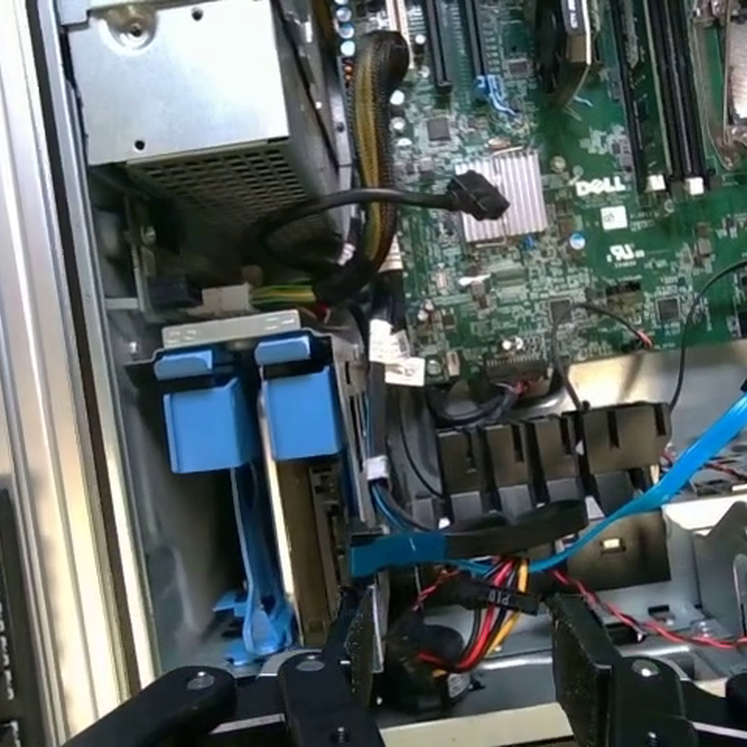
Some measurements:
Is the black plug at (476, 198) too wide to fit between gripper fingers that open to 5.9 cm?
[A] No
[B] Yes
A
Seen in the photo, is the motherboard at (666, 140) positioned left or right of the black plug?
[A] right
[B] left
A
